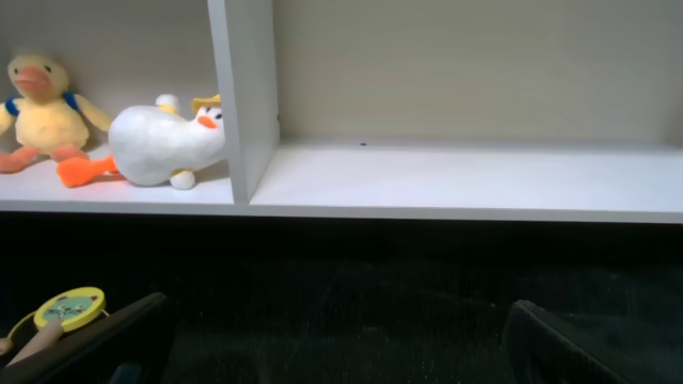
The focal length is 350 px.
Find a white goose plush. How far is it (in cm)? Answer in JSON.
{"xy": [167, 145], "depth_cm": 31.9}
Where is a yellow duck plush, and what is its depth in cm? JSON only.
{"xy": [53, 133], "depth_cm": 37.8}
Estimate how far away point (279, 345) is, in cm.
29.0
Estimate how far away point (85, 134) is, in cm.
40.9
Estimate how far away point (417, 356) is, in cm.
28.0
